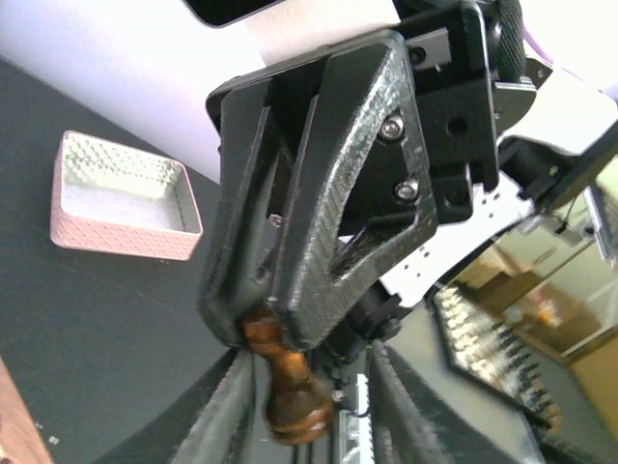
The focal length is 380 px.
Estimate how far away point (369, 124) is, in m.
0.097
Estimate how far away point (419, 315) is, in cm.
82.0
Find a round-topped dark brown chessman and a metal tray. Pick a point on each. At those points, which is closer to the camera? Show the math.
Round-topped dark brown chessman: pixel (299, 411), depth ≈ 8.9 cm
Metal tray: pixel (123, 200), depth ≈ 56.0 cm
Depths: 8.9 < 56.0
Answer: round-topped dark brown chessman
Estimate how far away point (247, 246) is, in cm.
9.3
